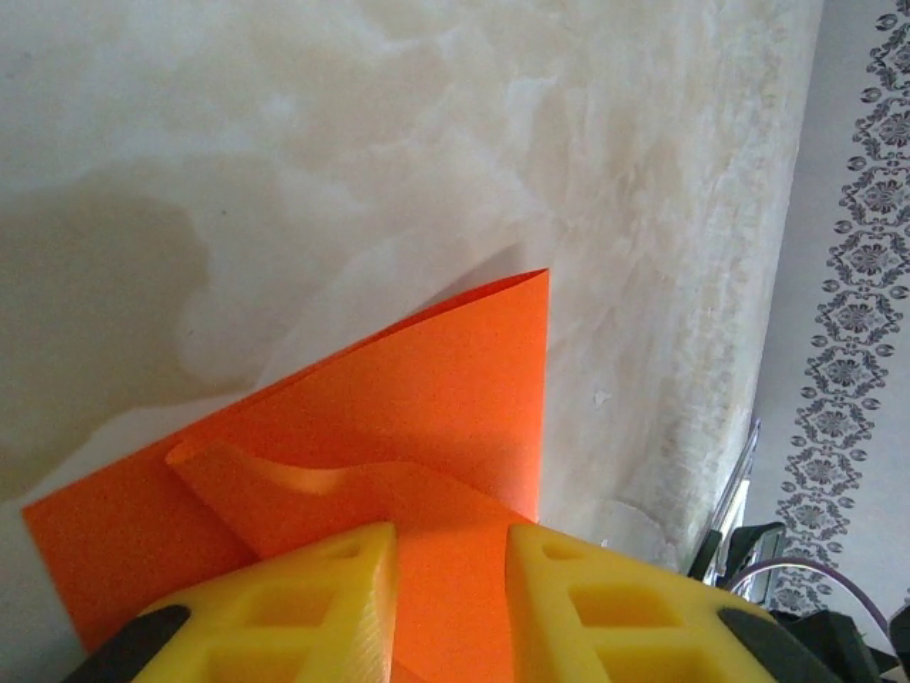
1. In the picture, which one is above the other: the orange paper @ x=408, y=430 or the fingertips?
the orange paper @ x=408, y=430
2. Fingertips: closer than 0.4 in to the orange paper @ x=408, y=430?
no
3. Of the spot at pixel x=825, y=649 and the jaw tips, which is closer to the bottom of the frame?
the spot at pixel x=825, y=649
